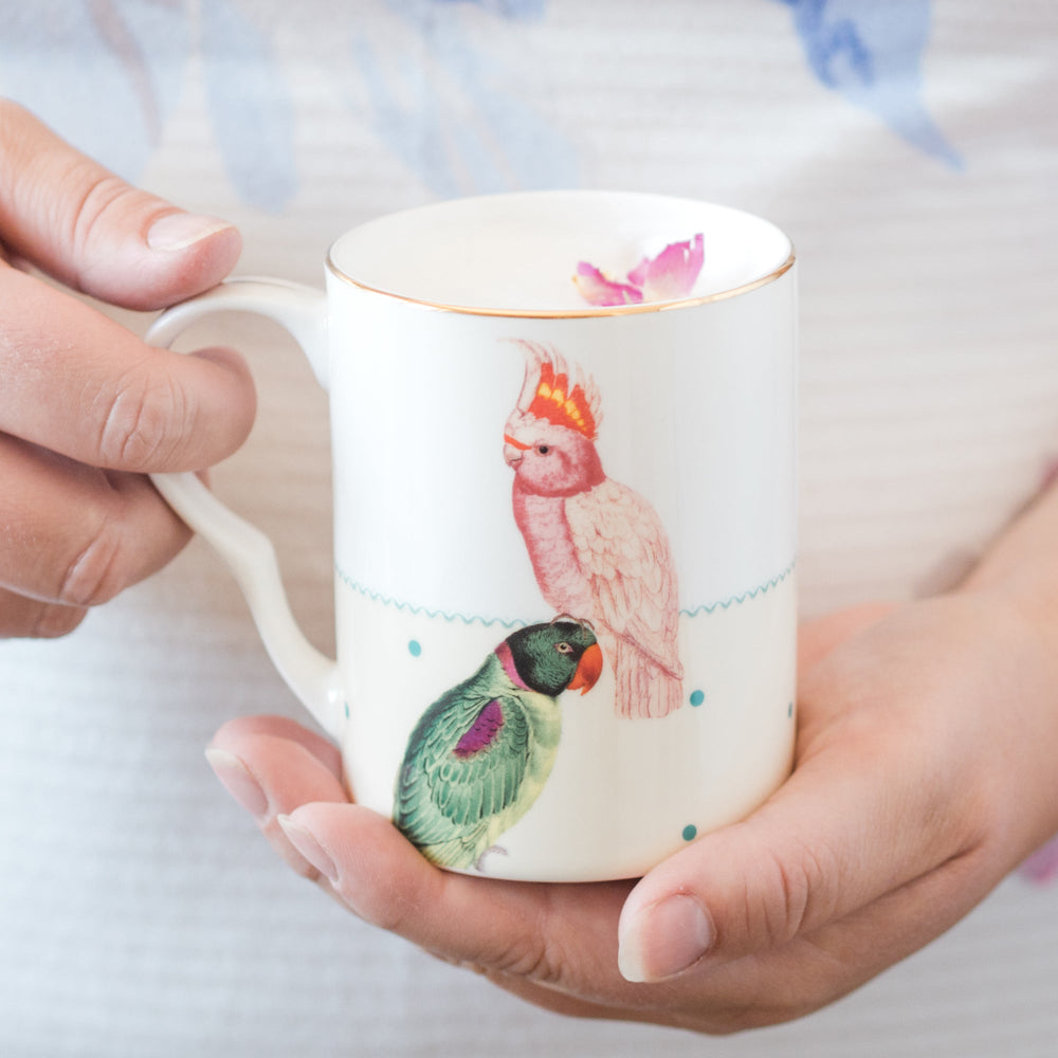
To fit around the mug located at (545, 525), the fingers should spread 4.6 inches.
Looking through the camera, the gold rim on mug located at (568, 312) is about 11.2 inches away.
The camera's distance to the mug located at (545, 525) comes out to 11.6 inches.
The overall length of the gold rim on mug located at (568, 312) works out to 2.8 inches.
